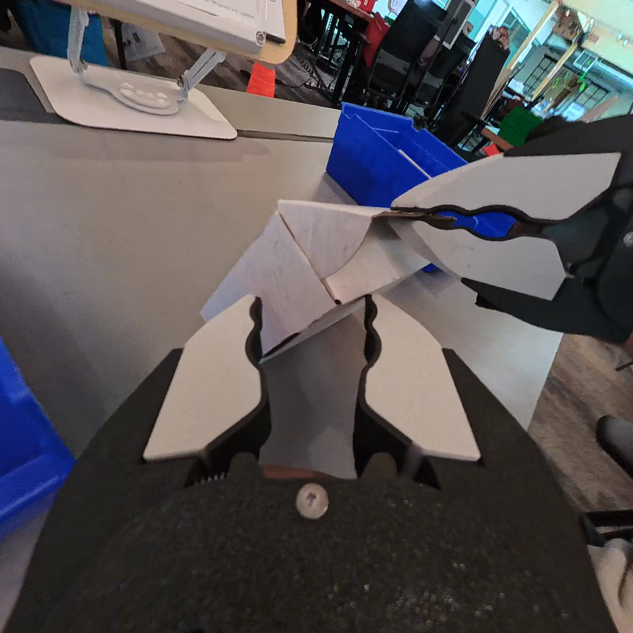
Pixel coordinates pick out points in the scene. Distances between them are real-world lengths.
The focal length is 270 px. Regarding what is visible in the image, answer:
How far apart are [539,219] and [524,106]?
177.3cm

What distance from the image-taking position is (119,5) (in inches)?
9.65

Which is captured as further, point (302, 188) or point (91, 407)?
point (302, 188)

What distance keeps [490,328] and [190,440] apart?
433mm

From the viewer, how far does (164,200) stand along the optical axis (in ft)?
0.962

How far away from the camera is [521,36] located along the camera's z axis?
492.0 centimetres

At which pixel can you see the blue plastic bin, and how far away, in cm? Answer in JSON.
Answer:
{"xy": [376, 161], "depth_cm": 39.9}

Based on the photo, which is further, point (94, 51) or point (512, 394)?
point (94, 51)

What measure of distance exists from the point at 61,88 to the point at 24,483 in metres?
0.467

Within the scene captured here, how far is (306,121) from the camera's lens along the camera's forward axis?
59.9 cm

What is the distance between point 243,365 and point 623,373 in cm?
297.3

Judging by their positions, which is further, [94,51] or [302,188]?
[94,51]

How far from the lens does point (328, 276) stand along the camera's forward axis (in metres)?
0.118

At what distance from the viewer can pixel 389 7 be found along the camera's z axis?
2.879 meters

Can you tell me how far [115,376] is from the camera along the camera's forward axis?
181 mm

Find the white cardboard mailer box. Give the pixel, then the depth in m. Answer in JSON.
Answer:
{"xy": [291, 274], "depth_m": 0.126}

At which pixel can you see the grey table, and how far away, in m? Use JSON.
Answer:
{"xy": [120, 212], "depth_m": 0.262}

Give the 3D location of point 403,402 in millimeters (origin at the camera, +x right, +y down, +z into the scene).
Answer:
(24, 23, 72)

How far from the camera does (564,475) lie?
3.857ft

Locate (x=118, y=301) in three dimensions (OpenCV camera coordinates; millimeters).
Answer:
(-157, -12, 210)
